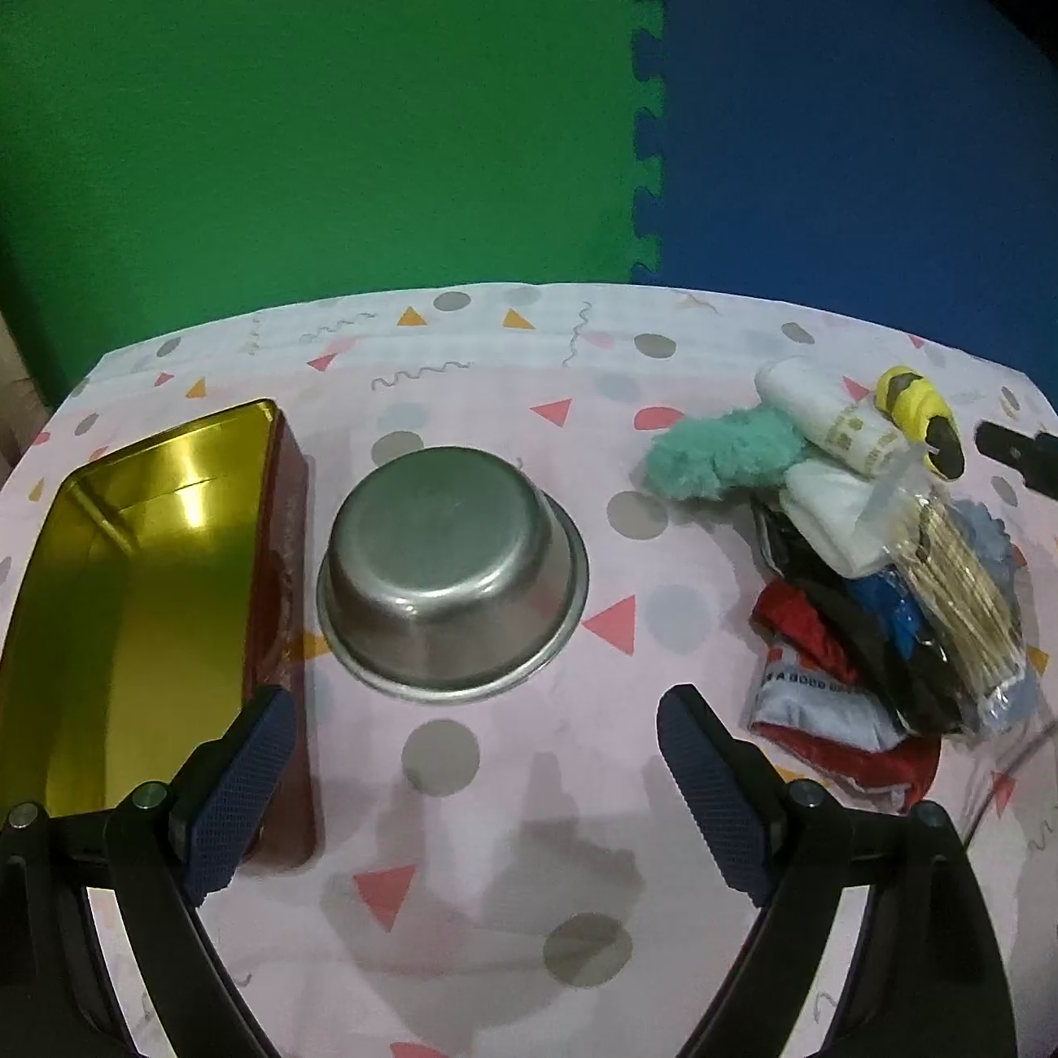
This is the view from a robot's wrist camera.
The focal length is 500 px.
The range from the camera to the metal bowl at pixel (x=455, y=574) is 19cm.
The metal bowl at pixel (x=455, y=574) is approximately 11cm in width.
